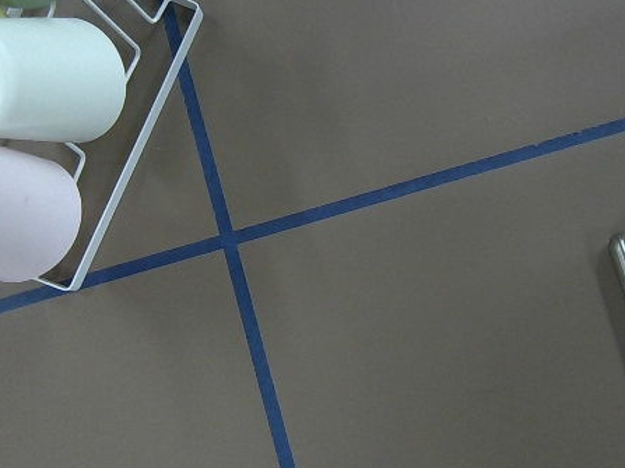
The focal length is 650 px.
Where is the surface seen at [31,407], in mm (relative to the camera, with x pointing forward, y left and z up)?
(469, 192, -119)

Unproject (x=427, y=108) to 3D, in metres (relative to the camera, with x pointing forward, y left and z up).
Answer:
(0.472, -0.085, 0.093)

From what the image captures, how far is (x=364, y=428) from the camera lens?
45.1 cm

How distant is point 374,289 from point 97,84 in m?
0.22

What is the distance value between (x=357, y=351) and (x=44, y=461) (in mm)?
225

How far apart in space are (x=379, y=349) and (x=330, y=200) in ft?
0.36

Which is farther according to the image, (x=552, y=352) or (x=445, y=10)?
(x=445, y=10)

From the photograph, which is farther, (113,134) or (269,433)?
(113,134)

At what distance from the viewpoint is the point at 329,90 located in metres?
0.48

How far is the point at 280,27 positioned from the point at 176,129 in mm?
109

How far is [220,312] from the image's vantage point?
0.47 m

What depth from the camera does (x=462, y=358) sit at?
451 mm

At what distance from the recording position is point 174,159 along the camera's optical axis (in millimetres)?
481

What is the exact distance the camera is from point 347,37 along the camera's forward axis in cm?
48.2

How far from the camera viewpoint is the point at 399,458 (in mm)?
448

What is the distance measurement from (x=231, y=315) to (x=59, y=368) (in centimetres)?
12.3

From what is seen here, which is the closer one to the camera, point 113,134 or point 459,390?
point 459,390

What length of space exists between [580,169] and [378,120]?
0.499 feet

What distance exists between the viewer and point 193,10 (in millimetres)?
492

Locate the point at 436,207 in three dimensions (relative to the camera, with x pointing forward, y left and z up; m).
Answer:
(0.464, -0.090, 0.019)

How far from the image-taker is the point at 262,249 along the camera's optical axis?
1.541 feet
